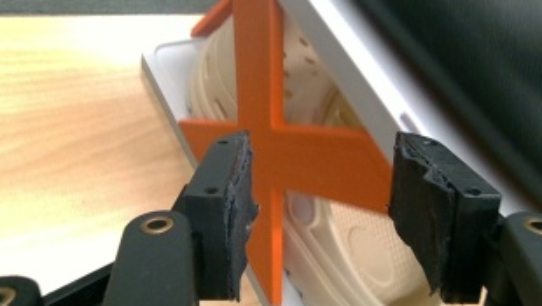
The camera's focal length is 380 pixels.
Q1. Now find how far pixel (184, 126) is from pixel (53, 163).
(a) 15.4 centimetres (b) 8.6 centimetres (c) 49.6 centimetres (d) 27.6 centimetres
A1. (b)

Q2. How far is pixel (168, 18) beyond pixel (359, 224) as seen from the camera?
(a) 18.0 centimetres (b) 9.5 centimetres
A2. (b)

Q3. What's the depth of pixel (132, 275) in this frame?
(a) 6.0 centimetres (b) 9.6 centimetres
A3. (a)

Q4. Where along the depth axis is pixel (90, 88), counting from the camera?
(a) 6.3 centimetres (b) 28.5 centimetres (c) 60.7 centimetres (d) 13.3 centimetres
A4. (b)

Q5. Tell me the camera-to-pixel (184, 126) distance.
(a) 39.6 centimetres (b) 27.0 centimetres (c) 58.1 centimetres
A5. (b)

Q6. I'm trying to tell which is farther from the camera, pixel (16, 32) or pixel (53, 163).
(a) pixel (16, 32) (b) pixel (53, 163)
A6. (a)

